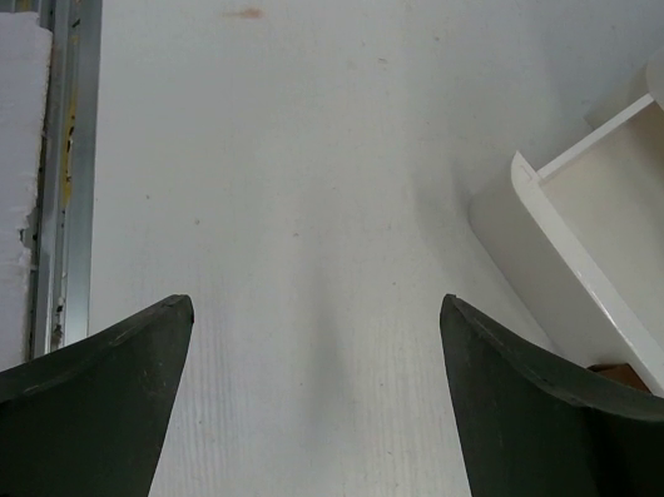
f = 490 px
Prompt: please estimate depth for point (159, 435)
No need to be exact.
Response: The camera is 125 millimeters from point (159, 435).

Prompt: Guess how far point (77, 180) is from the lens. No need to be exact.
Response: Somewhere near 333 millimeters.

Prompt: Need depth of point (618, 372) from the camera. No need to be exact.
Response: 258 millimeters, roughly.

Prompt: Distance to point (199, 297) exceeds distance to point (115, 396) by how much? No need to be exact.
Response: Close to 217 millimeters.

